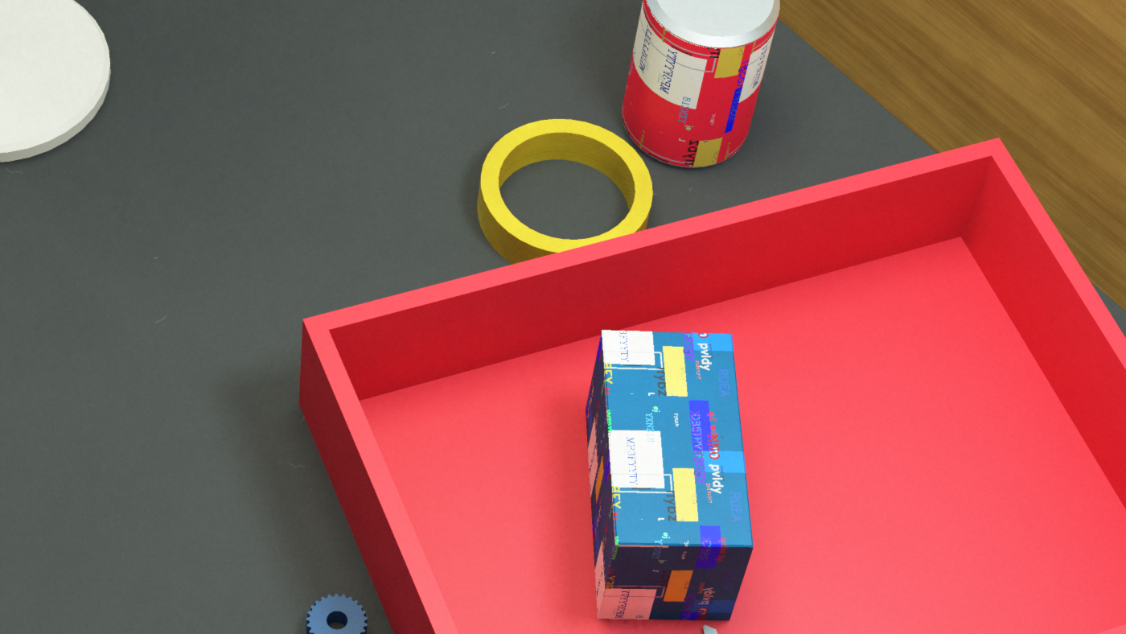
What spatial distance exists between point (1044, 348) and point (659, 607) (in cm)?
27.5

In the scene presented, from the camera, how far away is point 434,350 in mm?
1335

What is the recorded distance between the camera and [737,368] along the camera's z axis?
4.542 feet

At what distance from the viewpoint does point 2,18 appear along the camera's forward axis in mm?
1459

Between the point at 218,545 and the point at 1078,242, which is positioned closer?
the point at 218,545

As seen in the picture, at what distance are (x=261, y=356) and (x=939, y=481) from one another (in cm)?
36.3

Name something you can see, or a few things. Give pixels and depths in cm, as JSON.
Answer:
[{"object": "box", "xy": [667, 476], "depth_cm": 125.1}]

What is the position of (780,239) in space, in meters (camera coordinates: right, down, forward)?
(0.117, -0.042, 1.381)

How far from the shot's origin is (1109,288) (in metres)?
1.901

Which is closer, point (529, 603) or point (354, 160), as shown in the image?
point (529, 603)

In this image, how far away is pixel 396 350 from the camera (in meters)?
1.321

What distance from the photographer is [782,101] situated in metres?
1.505

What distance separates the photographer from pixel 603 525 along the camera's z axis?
1.271 m

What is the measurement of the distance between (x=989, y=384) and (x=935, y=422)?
42 millimetres

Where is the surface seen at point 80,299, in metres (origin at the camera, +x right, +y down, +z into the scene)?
(-0.257, -0.009, 1.367)

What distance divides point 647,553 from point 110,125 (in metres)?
0.420

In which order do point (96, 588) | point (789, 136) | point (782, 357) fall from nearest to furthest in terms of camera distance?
1. point (96, 588)
2. point (782, 357)
3. point (789, 136)

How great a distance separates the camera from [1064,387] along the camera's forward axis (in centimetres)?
138.7
